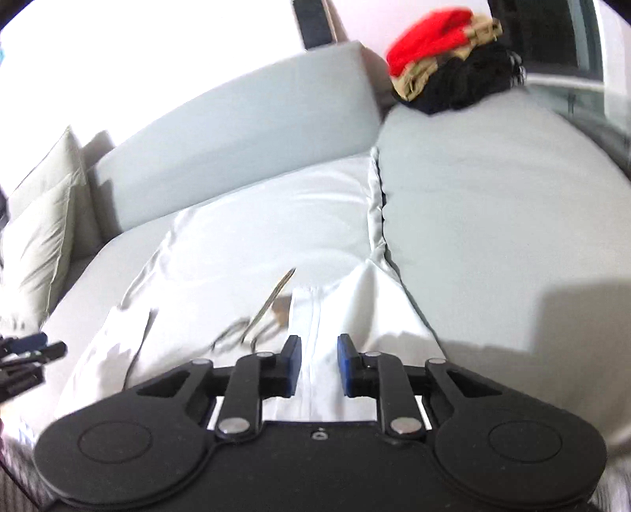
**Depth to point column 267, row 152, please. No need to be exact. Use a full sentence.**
Point column 267, row 152 appears at a camera distance of 563 millimetres.

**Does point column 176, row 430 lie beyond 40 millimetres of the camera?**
yes

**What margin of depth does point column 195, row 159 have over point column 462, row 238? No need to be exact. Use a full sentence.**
The range offset of point column 195, row 159 beyond point column 462, row 238 is 367 millimetres.

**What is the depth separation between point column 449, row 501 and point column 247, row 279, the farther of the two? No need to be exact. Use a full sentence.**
Behind point column 449, row 501, at a greater camera distance, sits point column 247, row 279, by 309 millimetres.

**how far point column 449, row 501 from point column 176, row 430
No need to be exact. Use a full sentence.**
The distance of point column 449, row 501 from point column 176, row 430 is about 55 millimetres.

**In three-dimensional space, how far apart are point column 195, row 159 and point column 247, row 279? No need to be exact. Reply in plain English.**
Straight-line distance, point column 195, row 159 to point column 247, row 279: 421 millimetres.

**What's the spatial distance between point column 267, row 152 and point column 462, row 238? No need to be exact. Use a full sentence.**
Going straight from point column 267, row 152 to point column 462, row 238 covers 464 millimetres.

